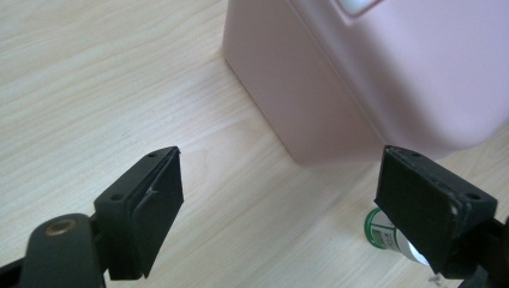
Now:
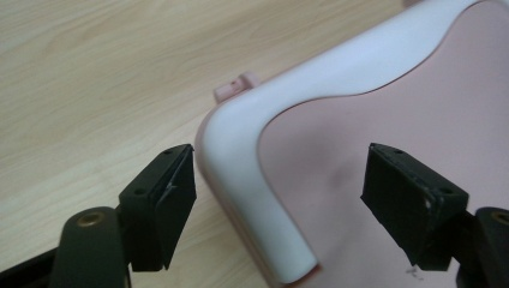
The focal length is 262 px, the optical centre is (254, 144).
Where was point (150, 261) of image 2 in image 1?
on the gripper
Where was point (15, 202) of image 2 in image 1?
[29, 82]
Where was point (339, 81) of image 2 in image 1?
out of view
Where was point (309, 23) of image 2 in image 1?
out of view
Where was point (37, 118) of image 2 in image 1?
out of view
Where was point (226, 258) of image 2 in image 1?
[254, 143]
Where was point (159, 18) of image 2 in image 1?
out of view
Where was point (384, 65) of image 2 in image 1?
out of view
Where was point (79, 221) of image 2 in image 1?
on the gripper
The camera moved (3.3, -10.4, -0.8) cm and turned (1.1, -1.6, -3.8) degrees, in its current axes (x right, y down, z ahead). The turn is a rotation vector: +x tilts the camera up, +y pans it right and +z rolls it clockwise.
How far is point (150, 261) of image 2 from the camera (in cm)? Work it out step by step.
Same point in image 1: it moves with the camera, so can't triangulate
Depth by eye ≈ 7.1 cm
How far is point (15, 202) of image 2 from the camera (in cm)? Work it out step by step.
Same point in image 1: (29, 82)
Lens distortion: small
Without the rotation = (29, 82) rotated by (-1.1, 1.6, 3.8) degrees = (47, 75)
Shift in y = 75 - 202 = -127 px
Pixels from centre = 75 - 144 = -69 px
Depth = (focal length × move down - pixels from centre × move ahead) / shift = (262 × (-10.4) - (-69) × (-0.8)) / (-127) = (-2724.8 - 55.2) / (-127) = -2780 / (-127) = 21.9 cm
